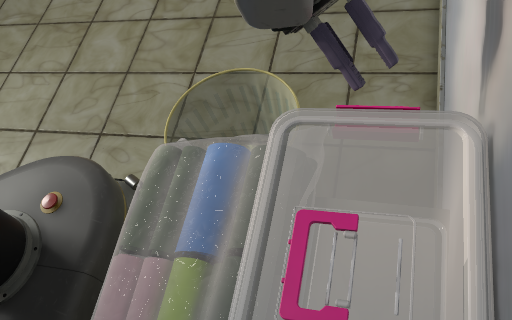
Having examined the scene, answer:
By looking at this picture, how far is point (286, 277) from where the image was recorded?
1.212ft

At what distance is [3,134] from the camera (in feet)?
4.79

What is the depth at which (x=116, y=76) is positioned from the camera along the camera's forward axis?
1.47m

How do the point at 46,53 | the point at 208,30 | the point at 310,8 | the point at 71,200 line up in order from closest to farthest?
1. the point at 310,8
2. the point at 71,200
3. the point at 208,30
4. the point at 46,53

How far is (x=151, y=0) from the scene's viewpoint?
1631mm

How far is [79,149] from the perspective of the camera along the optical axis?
1.35 meters

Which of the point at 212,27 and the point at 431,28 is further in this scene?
the point at 212,27

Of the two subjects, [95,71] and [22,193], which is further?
[95,71]

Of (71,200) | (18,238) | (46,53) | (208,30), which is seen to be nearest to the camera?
(18,238)

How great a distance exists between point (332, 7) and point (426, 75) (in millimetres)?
373

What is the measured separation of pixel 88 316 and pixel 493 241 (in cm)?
71.6

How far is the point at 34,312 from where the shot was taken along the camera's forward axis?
82.3cm

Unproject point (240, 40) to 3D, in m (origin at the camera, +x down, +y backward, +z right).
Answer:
(-0.357, -1.426, -0.046)

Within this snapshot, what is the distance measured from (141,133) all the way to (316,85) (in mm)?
498

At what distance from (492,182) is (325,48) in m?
0.20

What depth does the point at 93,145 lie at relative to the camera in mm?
1348

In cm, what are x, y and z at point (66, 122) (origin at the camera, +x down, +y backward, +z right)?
(-11.2, -142.1, -56.3)

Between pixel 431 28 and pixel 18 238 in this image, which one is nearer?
pixel 18 238

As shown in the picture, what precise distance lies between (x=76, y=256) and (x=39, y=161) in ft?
0.86

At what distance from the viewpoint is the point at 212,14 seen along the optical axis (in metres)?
1.52

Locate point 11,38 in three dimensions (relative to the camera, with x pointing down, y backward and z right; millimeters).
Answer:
(-435, -1710, -875)

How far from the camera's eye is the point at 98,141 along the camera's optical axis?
1.35 meters

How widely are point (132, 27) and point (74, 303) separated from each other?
1.02 m
